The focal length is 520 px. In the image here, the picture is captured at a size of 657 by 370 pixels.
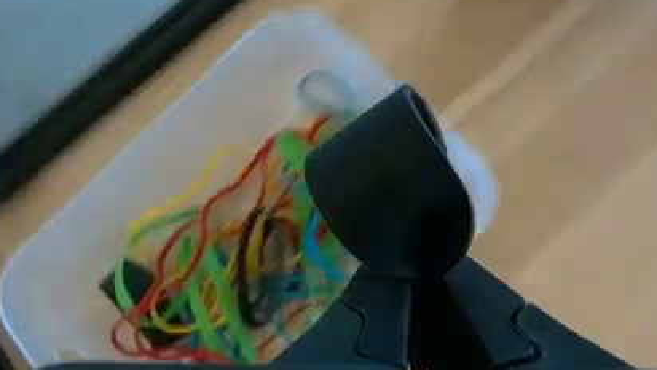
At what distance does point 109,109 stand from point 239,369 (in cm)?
33.7

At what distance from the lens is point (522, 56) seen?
30.0 centimetres

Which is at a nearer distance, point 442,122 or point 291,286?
point 291,286

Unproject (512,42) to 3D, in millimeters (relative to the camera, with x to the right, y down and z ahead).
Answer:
(111, -86, 302)

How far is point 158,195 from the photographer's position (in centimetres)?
30.7

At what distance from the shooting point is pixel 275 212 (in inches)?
10.94

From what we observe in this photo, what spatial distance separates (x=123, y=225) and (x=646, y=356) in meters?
0.28

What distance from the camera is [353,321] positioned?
0.07m

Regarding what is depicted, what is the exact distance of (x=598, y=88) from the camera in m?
0.29

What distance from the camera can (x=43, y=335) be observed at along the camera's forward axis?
0.24m

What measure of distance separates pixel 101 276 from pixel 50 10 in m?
1.22

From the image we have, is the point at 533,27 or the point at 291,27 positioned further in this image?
the point at 533,27

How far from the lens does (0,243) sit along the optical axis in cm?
33.3

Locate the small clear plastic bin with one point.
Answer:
(75,235)

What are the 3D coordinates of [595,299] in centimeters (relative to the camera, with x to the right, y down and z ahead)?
(14.0, 6.0, 26.6)

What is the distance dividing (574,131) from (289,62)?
16.8cm

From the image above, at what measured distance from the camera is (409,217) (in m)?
0.09

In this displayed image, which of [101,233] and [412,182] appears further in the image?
[101,233]
